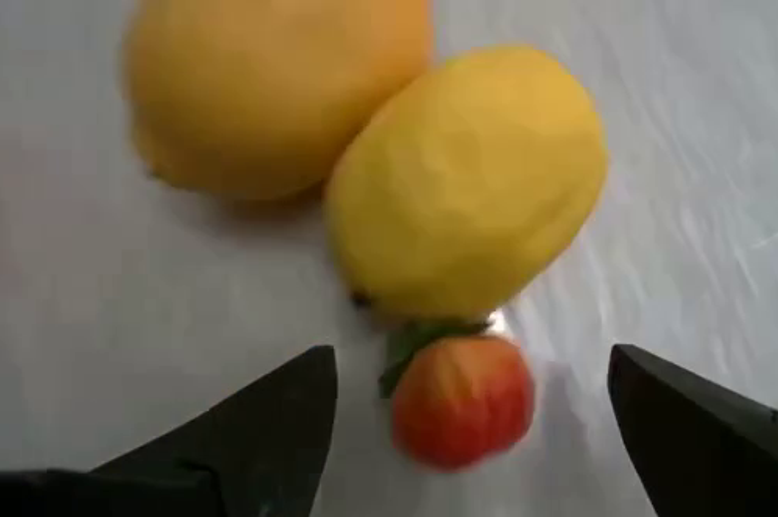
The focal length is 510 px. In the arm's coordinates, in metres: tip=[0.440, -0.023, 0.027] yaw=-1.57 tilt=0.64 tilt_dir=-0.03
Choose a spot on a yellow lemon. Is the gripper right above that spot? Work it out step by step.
Yellow lemon: at (463, 187)
Spot straight below the gripper: (474, 370)
Gap right in the picture ≈ -0.005 m
Gap up in the picture ≈ 0.029 m
Picture right, in the arm's axes = (cos(yaw), sin(yaw)) = (cos(-1.57), sin(-1.57)) = (0.001, -1.000)
Picture up, in the arm's axes = (-sin(yaw), cos(yaw)) = (1.000, 0.001)
Move = gap right · picture right + gap up · picture up = -0.005 · (0.001, -1.000) + 0.029 · (1.000, 0.001) = (0.029, 0.005) m
Goal = tip + move = (0.440, -0.023) + (0.029, 0.005) = (0.469, -0.018) m
Distance to move = √(0.029² + 0.005²) = 0.029 m
Lined up (within 0.02 m)? 0.029 ≥ 0.02, so no
